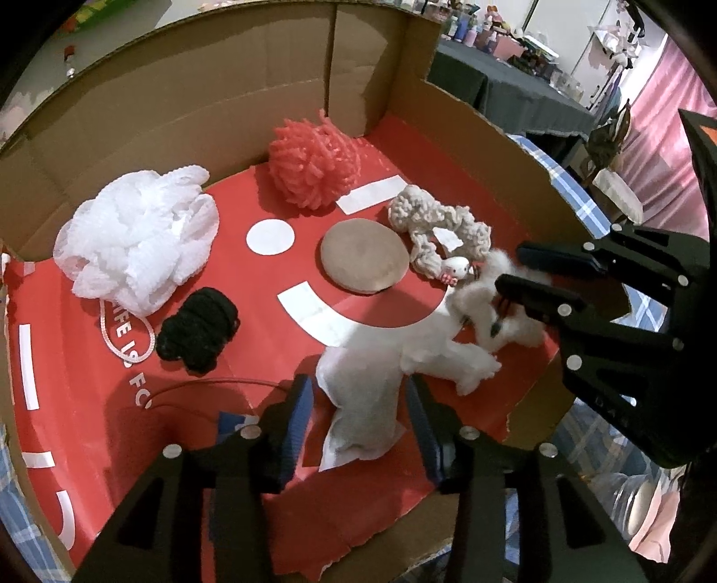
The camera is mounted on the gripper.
- the spot at (330, 177) camera depth (cm): 15
- the spot at (207, 298) z-depth (cm): 12
- range to the spot at (154, 307) (cm): 11
- the spot at (403, 98) distance from viewpoint (cm): 19
- the spot at (245, 394) distance to camera (cm): 13
- the spot at (433, 215) camera depth (cm): 15
- sensor-to-spot at (274, 155) distance (cm): 16
